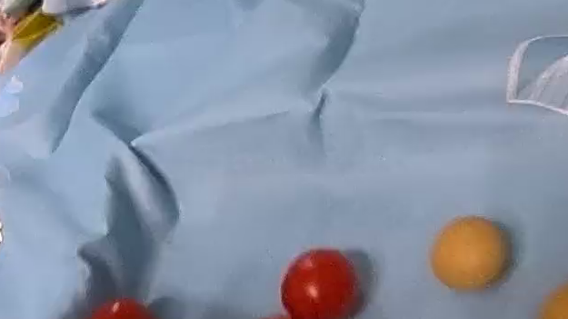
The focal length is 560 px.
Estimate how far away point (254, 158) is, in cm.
26.3
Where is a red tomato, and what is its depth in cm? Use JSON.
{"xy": [318, 290], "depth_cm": 20.0}
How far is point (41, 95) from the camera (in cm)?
43.2
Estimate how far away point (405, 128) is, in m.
0.226
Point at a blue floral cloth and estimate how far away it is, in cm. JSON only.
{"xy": [394, 6], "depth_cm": 28.6}
